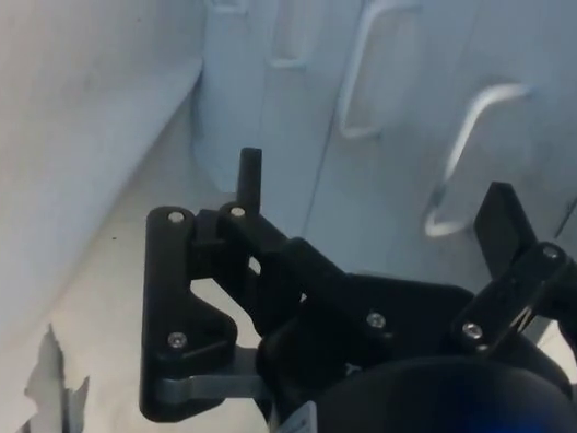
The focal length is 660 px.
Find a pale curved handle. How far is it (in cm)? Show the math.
Location: (374, 27)
Edges: (350, 61), (399, 75)
Size in the image = √((399 - 350)² + (75 - 61)²) = 51 px
Real size ≈ 2.4 cm
Distance from the camera = focal length · real size / size in the image = 660 · 2.4 / 51 = 31.1 cm
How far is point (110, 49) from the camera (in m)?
0.469
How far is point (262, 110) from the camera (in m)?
0.439
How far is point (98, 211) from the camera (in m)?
0.530
